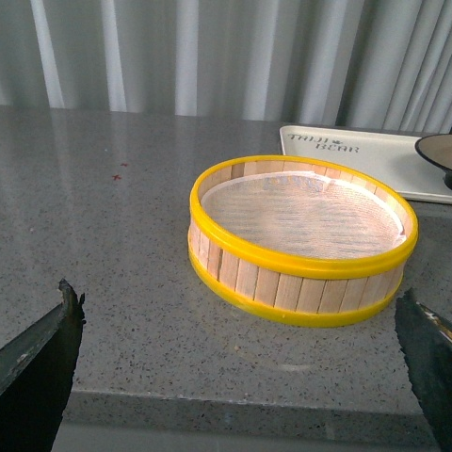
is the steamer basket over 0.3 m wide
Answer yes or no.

No.

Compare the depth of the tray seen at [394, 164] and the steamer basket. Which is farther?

The tray.

